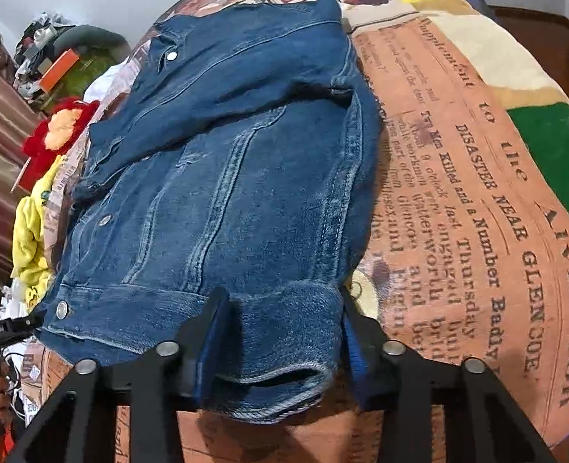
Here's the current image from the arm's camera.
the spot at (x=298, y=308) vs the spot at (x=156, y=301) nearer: spot at (x=298, y=308)
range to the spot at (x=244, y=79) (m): 0.25
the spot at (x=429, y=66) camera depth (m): 0.21
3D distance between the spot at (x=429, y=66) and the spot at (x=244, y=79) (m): 0.18
